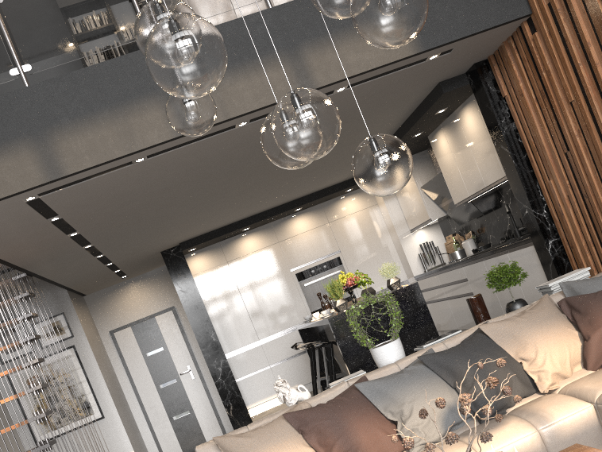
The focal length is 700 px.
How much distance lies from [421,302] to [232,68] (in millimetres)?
2763

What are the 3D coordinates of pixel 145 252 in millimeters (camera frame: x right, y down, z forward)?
(-1853, 324, 8417)

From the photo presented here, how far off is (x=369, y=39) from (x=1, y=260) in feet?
15.4

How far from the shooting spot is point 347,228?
9549 millimetres

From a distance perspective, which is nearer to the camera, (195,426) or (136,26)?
(136,26)

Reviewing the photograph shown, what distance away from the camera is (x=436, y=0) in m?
5.02

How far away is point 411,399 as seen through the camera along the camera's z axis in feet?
12.2

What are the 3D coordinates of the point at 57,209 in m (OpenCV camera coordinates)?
(-1.75, -0.11, 5.13)

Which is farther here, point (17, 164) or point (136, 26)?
point (17, 164)

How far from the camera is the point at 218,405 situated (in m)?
9.95

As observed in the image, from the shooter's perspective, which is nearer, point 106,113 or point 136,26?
point 136,26

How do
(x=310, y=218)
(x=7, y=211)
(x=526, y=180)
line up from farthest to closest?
(x=310, y=218) > (x=526, y=180) > (x=7, y=211)

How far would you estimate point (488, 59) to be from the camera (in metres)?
5.82

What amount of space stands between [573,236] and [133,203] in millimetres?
3568

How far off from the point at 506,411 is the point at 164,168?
2972 mm

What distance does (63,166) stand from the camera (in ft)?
14.7

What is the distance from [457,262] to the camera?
7.65 m

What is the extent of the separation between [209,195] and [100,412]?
3.60 metres

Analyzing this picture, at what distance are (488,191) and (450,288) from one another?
1503 mm

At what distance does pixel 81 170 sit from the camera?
449 centimetres

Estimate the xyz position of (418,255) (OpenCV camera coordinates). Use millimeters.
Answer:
(1573, 394, 9250)

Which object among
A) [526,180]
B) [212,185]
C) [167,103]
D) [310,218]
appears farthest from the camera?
[310,218]

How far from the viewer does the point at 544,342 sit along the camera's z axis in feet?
12.7
